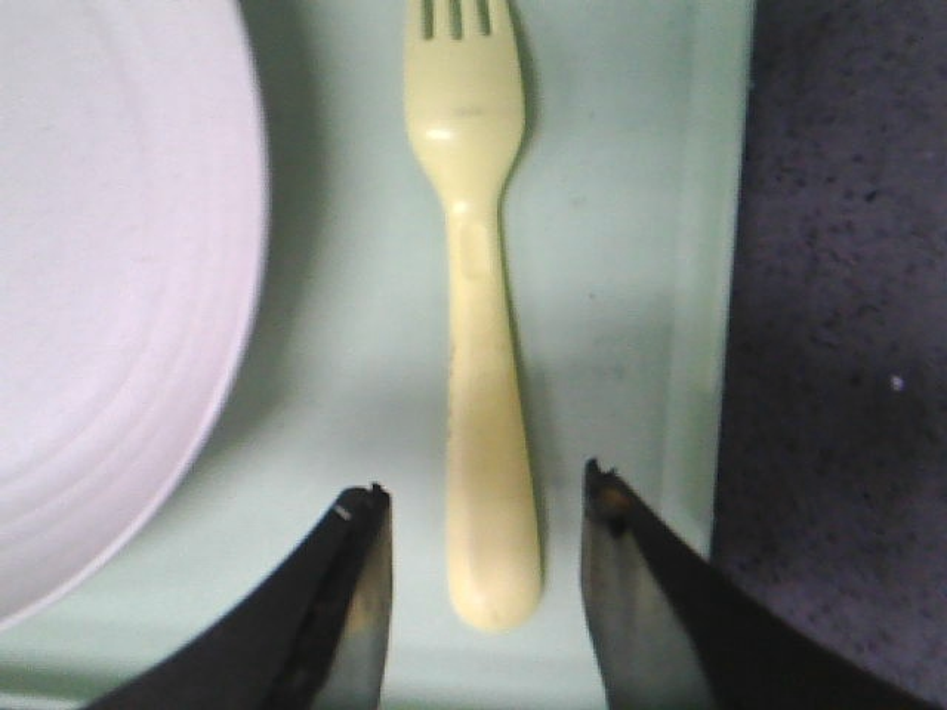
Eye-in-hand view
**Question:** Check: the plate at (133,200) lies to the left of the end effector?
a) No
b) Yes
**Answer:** b

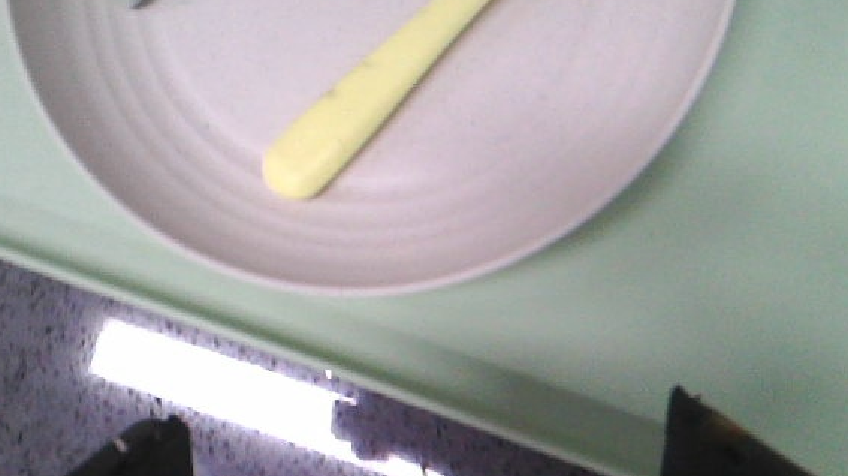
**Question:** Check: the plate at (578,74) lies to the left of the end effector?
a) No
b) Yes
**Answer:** a

